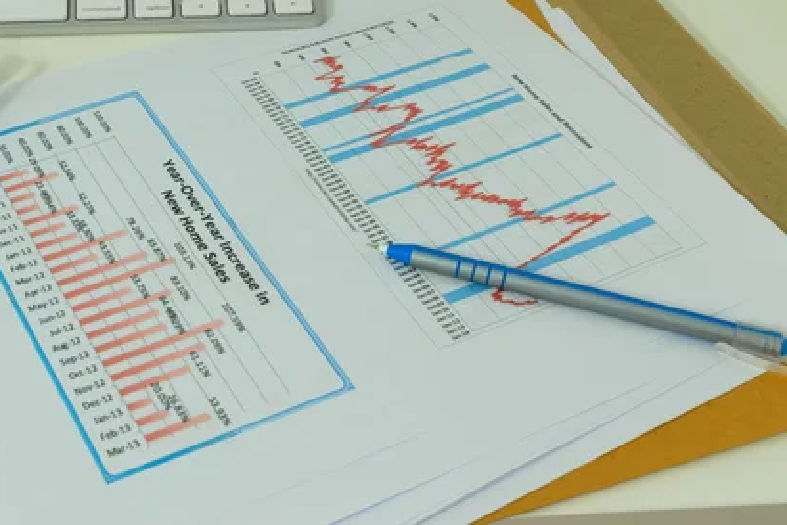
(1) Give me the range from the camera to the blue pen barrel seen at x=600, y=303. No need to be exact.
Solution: about 612 mm
